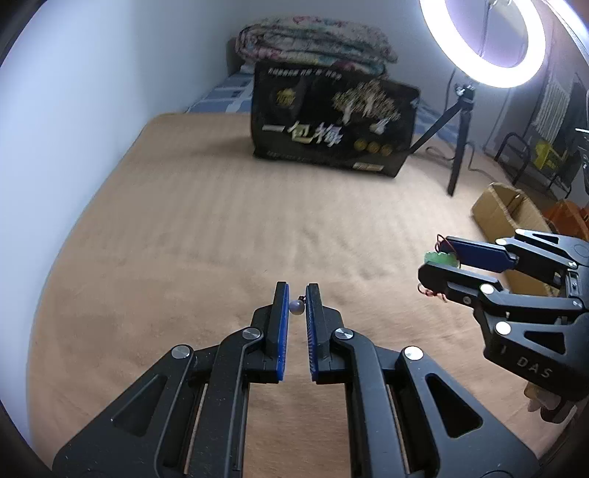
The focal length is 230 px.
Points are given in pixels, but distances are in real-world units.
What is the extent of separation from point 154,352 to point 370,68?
46.92 inches

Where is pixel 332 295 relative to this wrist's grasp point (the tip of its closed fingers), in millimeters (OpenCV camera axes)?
(33, 21, 65)

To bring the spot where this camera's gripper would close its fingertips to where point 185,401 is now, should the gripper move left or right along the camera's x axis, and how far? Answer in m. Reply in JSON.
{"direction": "left", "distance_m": 0.033}

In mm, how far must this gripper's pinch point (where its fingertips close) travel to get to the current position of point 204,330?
92

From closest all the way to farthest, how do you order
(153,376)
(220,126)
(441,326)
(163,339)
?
(153,376) → (163,339) → (441,326) → (220,126)

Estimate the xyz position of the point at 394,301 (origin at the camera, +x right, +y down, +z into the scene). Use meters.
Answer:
(0.094, 0.066, 0.194)

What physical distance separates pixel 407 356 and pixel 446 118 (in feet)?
1.402

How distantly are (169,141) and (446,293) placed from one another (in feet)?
1.456

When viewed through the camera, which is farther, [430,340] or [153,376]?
[430,340]

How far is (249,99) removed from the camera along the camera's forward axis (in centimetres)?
57.1

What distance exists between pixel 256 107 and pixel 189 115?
23.6cm

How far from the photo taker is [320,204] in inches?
10.64

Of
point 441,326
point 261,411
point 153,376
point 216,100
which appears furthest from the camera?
point 216,100

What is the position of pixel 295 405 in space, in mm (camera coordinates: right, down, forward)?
(0, 128, 132)

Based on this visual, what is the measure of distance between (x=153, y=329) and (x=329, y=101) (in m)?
0.329

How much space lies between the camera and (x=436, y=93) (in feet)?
4.014

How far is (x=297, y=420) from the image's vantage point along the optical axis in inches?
4.90

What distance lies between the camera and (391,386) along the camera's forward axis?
63mm

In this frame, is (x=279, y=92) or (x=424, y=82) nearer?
(x=279, y=92)

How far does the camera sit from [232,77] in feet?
2.627

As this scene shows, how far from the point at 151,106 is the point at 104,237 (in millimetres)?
341

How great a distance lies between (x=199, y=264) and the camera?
0.202 meters

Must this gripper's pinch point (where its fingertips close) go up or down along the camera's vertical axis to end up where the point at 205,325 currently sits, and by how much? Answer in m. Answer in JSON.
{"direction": "down", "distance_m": 0.042}

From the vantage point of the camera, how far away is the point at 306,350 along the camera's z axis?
0.162 m

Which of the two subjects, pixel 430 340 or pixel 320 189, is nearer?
pixel 430 340

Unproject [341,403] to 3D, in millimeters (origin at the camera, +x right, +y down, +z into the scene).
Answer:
(35, 131, 134)

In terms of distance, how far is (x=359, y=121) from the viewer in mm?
281
